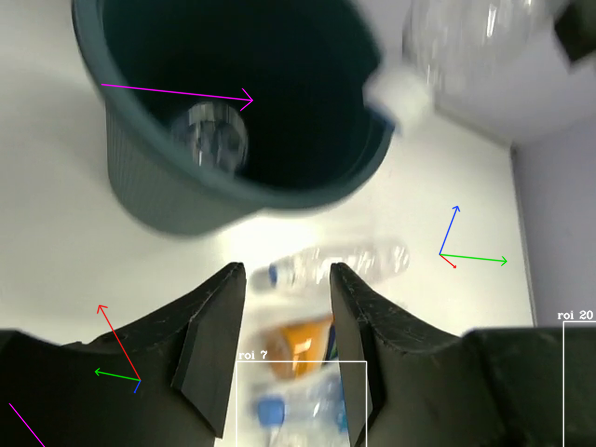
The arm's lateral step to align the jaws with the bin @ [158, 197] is 10.9 cm to the left.
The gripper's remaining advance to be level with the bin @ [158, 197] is 12.4 cm.
